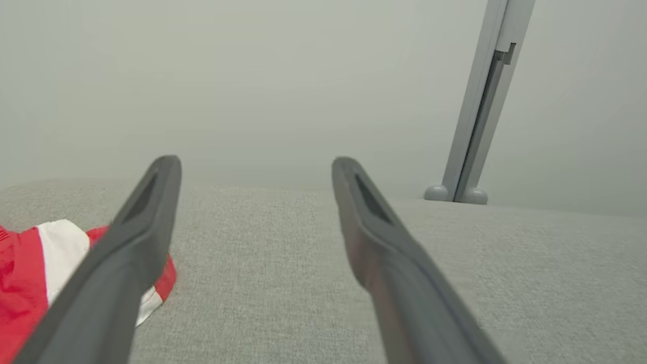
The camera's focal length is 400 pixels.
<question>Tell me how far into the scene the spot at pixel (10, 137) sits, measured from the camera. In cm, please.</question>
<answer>68.9cm.</answer>
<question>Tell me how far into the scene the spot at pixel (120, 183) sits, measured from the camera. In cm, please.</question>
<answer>43.4cm.</answer>
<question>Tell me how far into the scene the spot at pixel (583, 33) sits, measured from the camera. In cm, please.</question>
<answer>64.6cm.</answer>
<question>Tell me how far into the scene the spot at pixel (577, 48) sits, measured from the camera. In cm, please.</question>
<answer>65.7cm.</answer>
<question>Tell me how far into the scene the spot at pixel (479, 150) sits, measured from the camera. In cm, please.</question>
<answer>73.8cm.</answer>
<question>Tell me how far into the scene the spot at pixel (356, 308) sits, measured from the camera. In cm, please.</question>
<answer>29.0cm.</answer>
